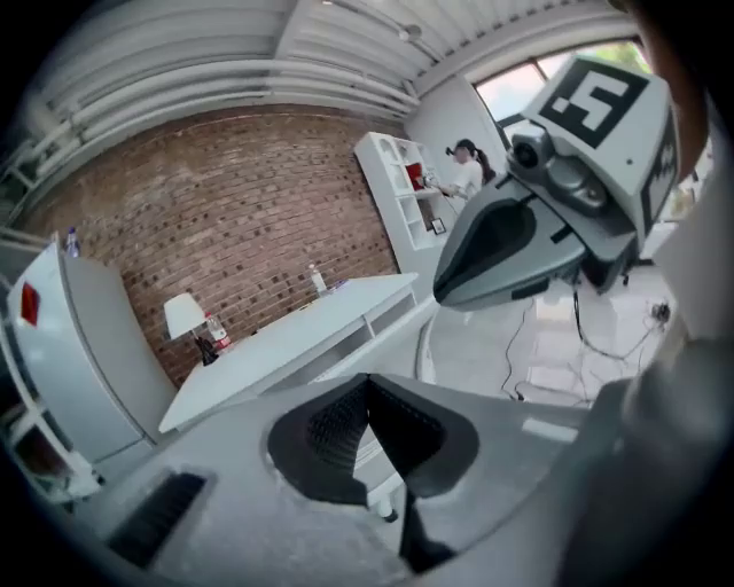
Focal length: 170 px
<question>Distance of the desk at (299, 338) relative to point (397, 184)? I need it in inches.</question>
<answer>It's about 59.5 in.</answer>
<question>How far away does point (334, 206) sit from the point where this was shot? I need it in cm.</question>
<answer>That's 138.1 cm.</answer>
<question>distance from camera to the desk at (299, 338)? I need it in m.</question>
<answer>0.623 m or so.</answer>
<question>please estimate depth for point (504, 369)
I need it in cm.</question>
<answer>Maybe 86.4 cm.</answer>
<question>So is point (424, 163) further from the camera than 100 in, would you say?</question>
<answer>no</answer>
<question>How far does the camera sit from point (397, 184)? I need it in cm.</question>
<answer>143.5 cm from the camera.</answer>
